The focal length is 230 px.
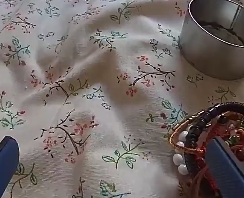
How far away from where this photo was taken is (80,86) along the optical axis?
0.25 meters

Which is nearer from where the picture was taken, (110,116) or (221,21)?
(110,116)

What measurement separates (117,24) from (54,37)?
0.09 m

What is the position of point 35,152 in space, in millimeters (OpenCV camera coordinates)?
(-69, 44, 174)

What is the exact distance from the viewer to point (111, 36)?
0.909 ft

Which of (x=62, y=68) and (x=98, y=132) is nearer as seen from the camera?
(x=98, y=132)

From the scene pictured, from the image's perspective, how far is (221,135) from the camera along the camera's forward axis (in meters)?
0.17

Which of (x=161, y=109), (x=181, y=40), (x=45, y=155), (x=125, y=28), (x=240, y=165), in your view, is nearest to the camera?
(x=240, y=165)

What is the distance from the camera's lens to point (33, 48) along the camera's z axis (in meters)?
0.29

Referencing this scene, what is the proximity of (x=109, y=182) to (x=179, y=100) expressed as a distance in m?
0.11

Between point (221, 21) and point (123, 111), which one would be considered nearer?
point (123, 111)

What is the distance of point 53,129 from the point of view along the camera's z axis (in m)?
0.19

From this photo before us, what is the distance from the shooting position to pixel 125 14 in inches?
11.44

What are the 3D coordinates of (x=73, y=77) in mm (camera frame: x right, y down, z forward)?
(-53, -23, 247)

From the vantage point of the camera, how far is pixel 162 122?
19.9cm

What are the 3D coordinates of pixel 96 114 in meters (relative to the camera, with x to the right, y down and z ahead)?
(-0.022, 0.013, 0.201)

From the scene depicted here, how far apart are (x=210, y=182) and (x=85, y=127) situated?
11.0 centimetres

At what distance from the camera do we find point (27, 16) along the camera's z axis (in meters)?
0.30

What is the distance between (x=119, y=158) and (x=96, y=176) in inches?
0.99

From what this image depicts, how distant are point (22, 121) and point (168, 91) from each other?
14.9 centimetres

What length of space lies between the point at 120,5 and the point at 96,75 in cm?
11.3

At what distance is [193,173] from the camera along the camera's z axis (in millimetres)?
153

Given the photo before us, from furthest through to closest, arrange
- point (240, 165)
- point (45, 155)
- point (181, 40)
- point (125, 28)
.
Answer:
1. point (125, 28)
2. point (181, 40)
3. point (45, 155)
4. point (240, 165)
